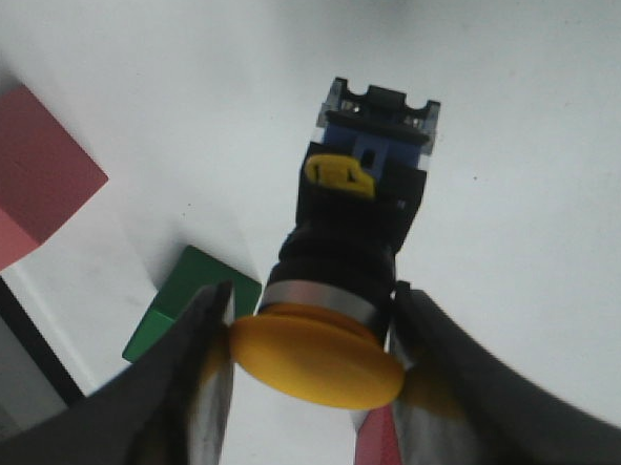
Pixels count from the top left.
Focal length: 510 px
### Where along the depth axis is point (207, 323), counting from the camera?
0.102 m

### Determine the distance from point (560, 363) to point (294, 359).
0.240 m

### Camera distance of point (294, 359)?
0.101 m

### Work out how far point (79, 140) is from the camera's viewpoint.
0.268 m

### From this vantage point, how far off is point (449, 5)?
0.196 m

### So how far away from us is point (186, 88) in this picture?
0.239 m

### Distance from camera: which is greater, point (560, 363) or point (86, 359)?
point (86, 359)

